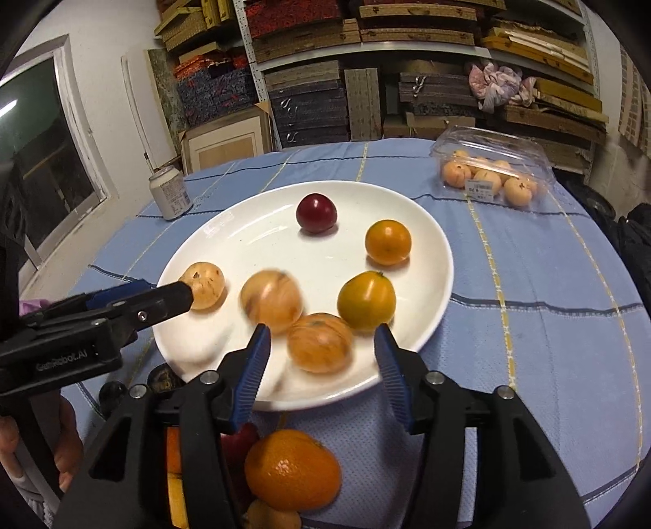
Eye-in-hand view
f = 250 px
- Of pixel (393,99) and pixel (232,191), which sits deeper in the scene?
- Pixel (393,99) sits farther back.
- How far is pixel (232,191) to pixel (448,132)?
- I'd say 14.8 inches.
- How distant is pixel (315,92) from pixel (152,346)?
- That's roughly 50.2 inches.
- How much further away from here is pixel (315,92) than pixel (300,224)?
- I'd say 30.6 inches.
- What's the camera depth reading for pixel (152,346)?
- Pixel (152,346) sits about 7.7 inches away.
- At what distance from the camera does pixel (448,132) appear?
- 11.5 inches from the camera.
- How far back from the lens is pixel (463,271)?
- Looks like 7.8 inches.
